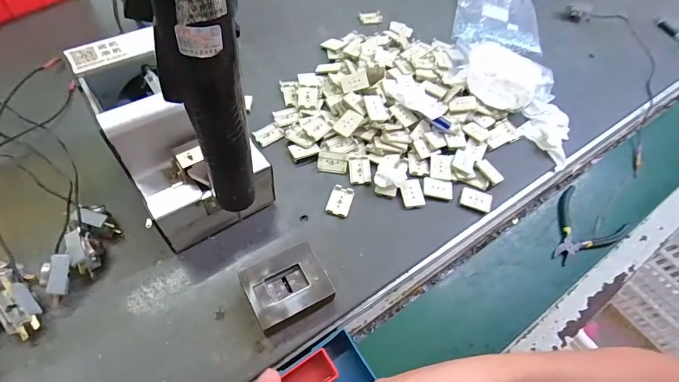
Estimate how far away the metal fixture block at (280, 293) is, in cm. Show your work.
Edge pixels: (251, 308), (324, 270)
Physical size across the line of sight ≈ 8.6 cm
Apparent size = √((324 − 251)² + (308 − 270)²) = 82 px
Focal length ≈ 380 px
Depth = focal length × physical size ÷ apparent size = 380 × 8.6 ÷ 82 = 39.9 cm
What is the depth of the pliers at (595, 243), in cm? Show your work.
Edge pixels: (561, 194), (622, 238)
Physical size across the line of sight ≈ 10.4 cm
Apparent size = √((622 − 561)² + (238 − 194)²) = 75 px
Depth = focal length × physical size ÷ apparent size = 380 × 10.4 ÷ 75 = 52.7 cm
